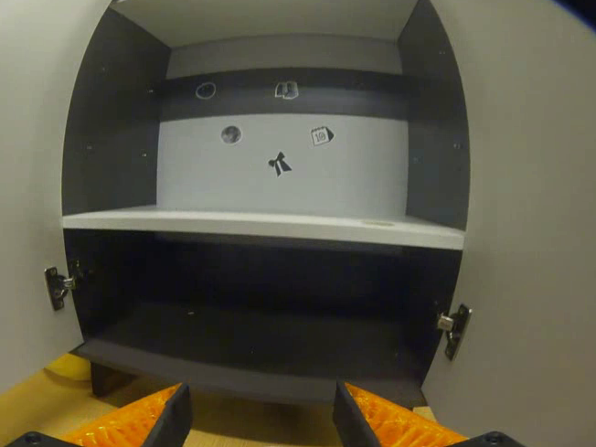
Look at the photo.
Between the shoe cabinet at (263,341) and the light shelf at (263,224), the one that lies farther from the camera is the shoe cabinet.
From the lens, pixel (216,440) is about two hundred fifty-nine millimetres away.
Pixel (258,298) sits five hundred millimetres from the camera.
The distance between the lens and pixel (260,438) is two hundred seventy-five millimetres.
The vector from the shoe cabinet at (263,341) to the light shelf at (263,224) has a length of two hundred five millimetres.
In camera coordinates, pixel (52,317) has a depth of two hundred thirty-eight millimetres.
